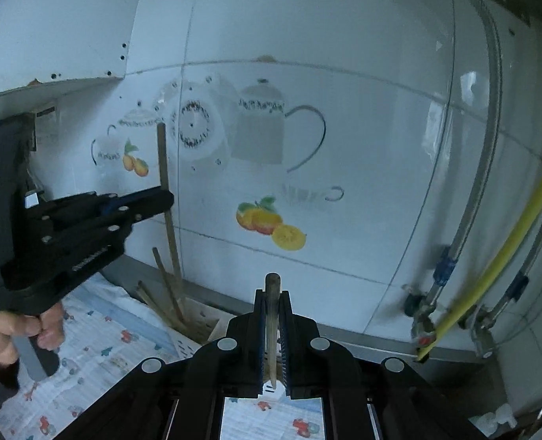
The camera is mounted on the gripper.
[request] Give the 3D distance separating point x=176, y=228 and point x=281, y=92.
Options: 0.260 m | 0.058 m | 0.123 m | 0.550 m
[reply] 0.260 m
[request] Does the camera see point x=314, y=400 from a shorter distance than point x=281, y=92?
Options: No | Yes
[reply] No
[request] Depth of point x=103, y=286 from the viewer?
Options: 0.222 m | 0.910 m | 0.449 m | 0.109 m
[reply] 0.449 m
[request] how far away is point x=202, y=94 from the camera in this shot
Options: 0.275 m | 0.155 m
[reply] 0.275 m
[request] What's the camera's distance to point x=427, y=249?
Options: 0.152 m | 0.088 m | 0.050 m | 0.265 m
[reply] 0.265 m
[request] how far between point x=427, y=249 and point x=202, y=94
Options: 0.188 m | 0.351 m
[reply] 0.351 m
[request] Let me know the depth of point x=176, y=228.
Options: 1.509 m | 0.374 m | 0.595 m | 0.947 m
[reply] 0.374 m
[request] Give me the range from the camera to point x=344, y=313.
Options: 0.342 m | 0.231 m
[reply] 0.342 m
